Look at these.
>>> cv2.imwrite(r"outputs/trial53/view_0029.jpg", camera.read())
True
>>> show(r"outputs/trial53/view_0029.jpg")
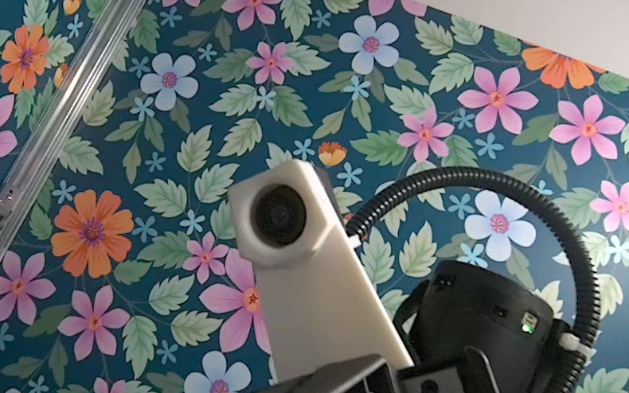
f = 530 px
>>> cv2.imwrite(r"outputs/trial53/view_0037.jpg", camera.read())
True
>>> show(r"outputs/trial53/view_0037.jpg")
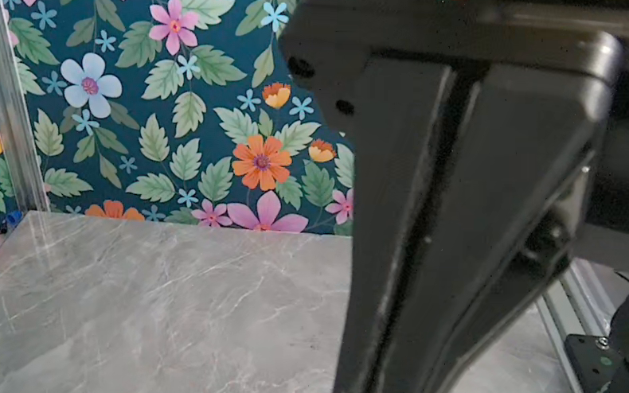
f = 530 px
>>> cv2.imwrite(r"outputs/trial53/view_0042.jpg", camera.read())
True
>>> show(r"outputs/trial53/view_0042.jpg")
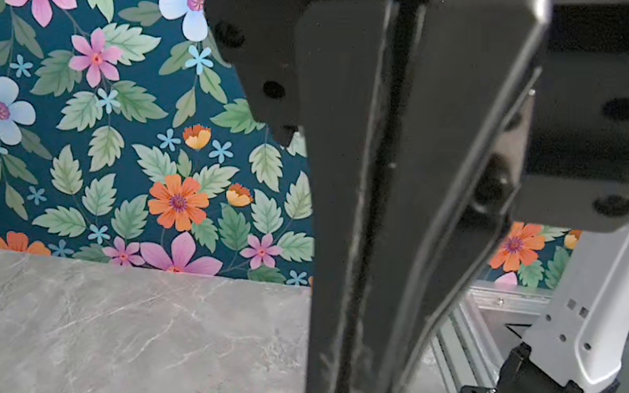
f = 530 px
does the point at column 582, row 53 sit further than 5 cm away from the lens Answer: yes
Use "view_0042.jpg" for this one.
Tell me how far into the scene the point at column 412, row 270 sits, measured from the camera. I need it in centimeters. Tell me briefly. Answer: Somewhere near 9.5 cm.
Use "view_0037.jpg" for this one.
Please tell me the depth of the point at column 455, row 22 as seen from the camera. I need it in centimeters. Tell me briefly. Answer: 11.5 cm.
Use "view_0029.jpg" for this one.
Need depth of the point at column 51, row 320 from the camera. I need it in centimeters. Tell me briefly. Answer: It's about 69.6 cm away.
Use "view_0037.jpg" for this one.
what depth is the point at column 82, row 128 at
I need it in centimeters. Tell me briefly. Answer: Maybe 76.6 cm.
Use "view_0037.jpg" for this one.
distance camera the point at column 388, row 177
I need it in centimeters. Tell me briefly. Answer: Approximately 11.3 cm.
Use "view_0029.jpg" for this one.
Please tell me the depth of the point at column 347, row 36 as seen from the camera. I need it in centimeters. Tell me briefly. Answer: Approximately 81.2 cm.
